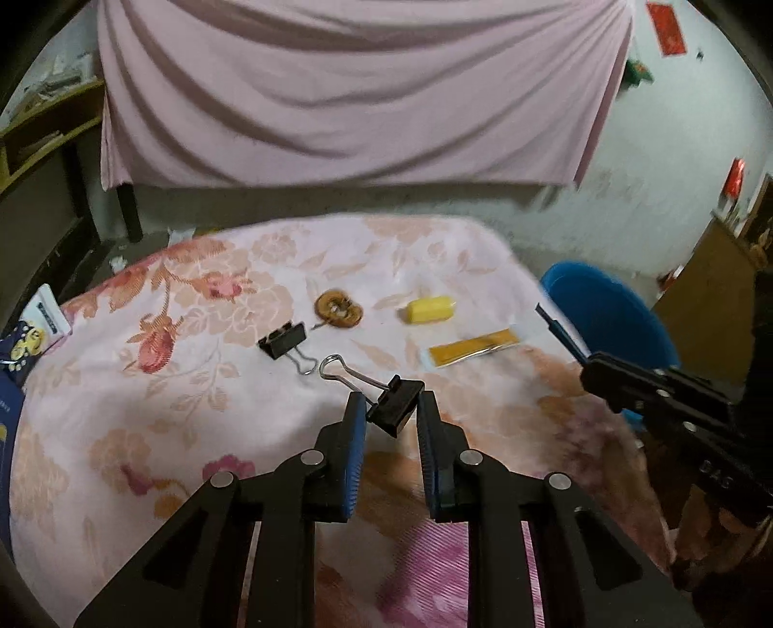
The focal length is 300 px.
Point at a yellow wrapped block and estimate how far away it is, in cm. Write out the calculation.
Position in the image: (429, 309)
Opposite edges: (405, 312), (454, 306)
Apparent size = sqrt((454 - 405)^2 + (312 - 306)^2) = 49 px
True size ≈ 3.4 cm
Depth = focal length * true size / apparent size = 300 * 3.4 / 49 = 20.8 cm
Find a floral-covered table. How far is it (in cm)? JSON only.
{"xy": [144, 435], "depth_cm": 9.3}
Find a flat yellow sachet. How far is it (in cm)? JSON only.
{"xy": [476, 348], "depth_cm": 18.3}
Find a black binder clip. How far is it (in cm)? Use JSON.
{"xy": [395, 405], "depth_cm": 12.1}
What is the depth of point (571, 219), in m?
1.21
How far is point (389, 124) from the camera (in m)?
0.76
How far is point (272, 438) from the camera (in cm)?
11.4
